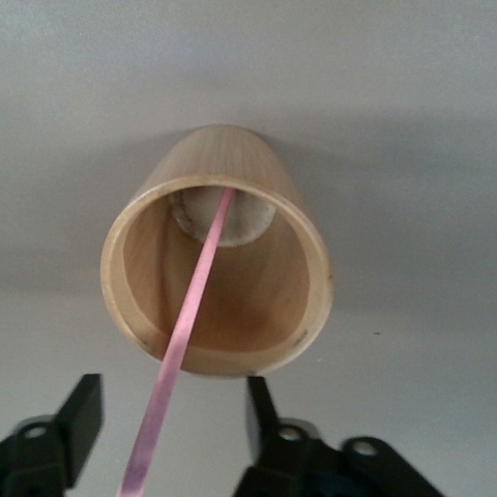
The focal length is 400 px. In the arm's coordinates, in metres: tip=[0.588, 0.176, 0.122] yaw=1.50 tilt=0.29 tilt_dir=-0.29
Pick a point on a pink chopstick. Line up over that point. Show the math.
Pink chopstick: at (178, 352)
Going straight down, the gripper lands at: (196, 264)
Gap right in the picture ≈ 0.002 m
Gap up in the picture ≈ 0.024 m (measured parallel to the ground, though from here the point appears below the landing spot)
Picture right, in the arm's axes = (cos(yaw), sin(yaw)) = (cos(1.50), sin(1.50)) = (0.071, 0.997)
Picture up, in the arm's axes = (-sin(yaw), cos(yaw)) = (-0.997, 0.071)
Move = gap right * picture right + gap up * picture up = 0.002 * (0.071, 0.997) + 0.024 * (-0.997, 0.071) = (-0.024, 0.004) m
Goal = tip + move = (0.588, 0.176) + (-0.024, 0.004) = (0.564, 0.180) m
Length of the move = sqrt((-0.024)^2 + 0.004^2) = 0.024 m
Lined up to begin with (within 0.02 m)? 0.024 >= 0.02, so no
